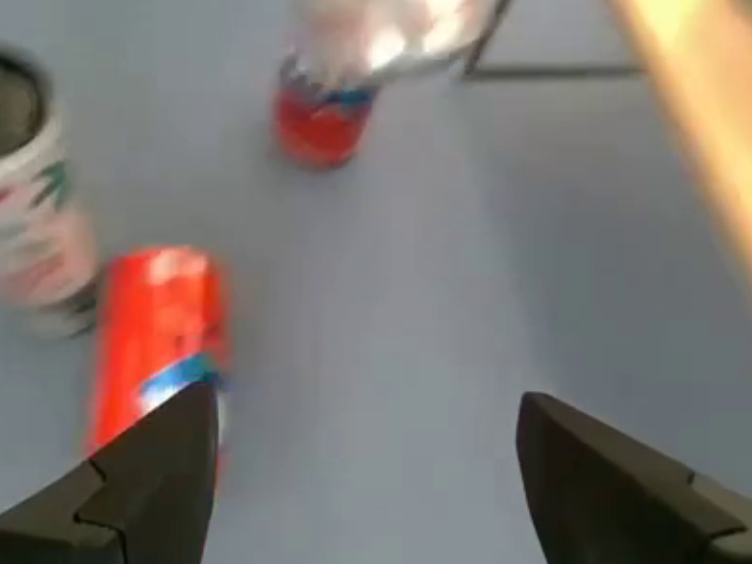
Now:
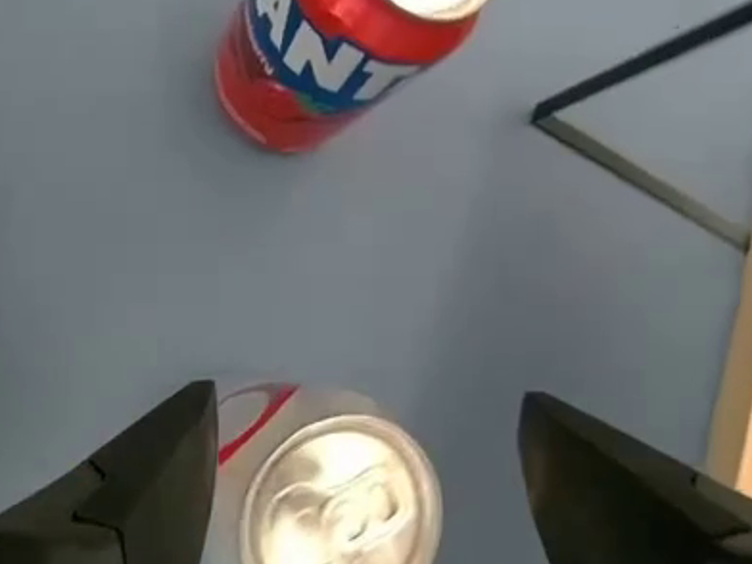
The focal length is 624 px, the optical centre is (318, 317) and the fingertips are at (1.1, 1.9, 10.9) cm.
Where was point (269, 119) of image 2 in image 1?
[324, 138]
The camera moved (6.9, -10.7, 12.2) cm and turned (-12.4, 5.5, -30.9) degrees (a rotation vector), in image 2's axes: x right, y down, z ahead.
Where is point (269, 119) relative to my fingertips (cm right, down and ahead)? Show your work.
In image 1: (324, 138)
Lens distortion: small
Corrected for the turn = (324, 138) rotated by (12.4, -5.5, 30.9) degrees = (401, 3)
Parallax in x = 401 − 269 = 132 px
Pixels from centre = 401 − 318 = 83 px
Depth = (focal length × move right − pixels from centre × move ahead) ÷ parallax = (624 × 6.9 − 83 × 12.2) ÷ 132 = (4305.6 − 1012.6) ÷ 132 = 3293 ÷ 132 = 24.9 cm
Right of the camera = (x − centre x) × depth ÷ focal length = (269 − 318) × 24.9 ÷ 624 = -2.0 cm
Down from the camera = (y − centre y) × depth ÷ focal length = (119 − 317) × 24.9 ÷ 624 = -7.9 cm
From the fingertips = (right, down, depth) − fingertips = (-2.0, -7.9, 24.9) − (1.1, 1.9, 10.9) = (-3.1, -9.8, 14.0) cm
If I closed now, would that point be between the fingertips? no
